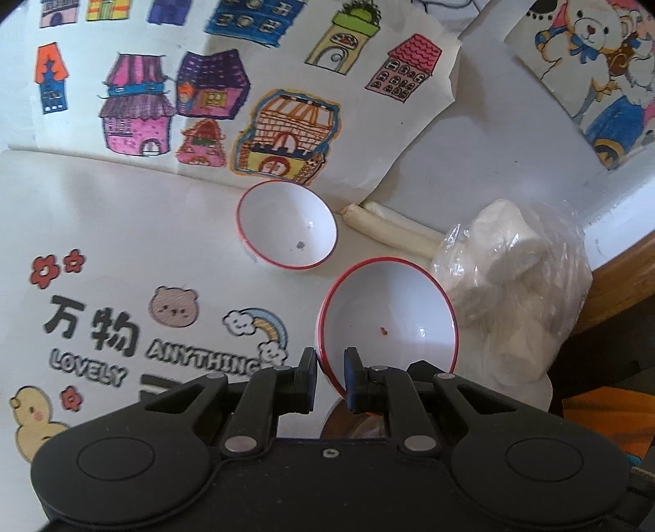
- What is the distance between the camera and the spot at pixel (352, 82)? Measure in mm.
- About 202 mm.
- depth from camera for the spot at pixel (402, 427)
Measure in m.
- About 0.066 m.
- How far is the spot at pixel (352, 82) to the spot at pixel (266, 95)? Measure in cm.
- About 6.9 cm.
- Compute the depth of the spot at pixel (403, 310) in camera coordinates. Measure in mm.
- About 189 mm.
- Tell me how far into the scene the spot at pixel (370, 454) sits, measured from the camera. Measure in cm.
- About 5.6 cm.
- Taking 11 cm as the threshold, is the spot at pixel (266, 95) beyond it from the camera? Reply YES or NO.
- YES.
